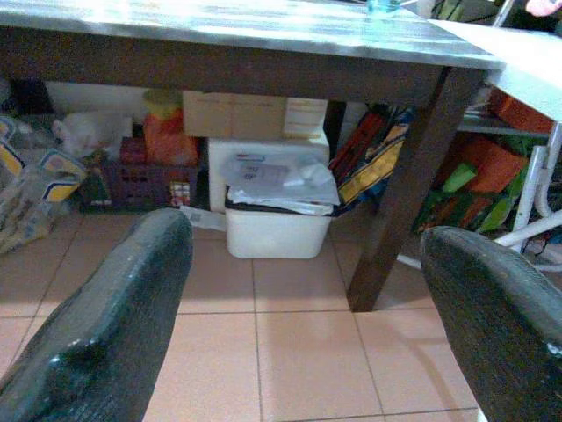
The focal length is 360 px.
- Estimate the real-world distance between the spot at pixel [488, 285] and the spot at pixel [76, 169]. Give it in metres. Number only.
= 1.176
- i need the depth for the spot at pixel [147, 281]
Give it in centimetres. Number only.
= 7.0
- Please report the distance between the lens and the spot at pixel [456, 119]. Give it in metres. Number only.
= 0.639
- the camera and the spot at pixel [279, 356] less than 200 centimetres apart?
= yes
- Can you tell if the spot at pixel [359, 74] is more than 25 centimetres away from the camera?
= yes
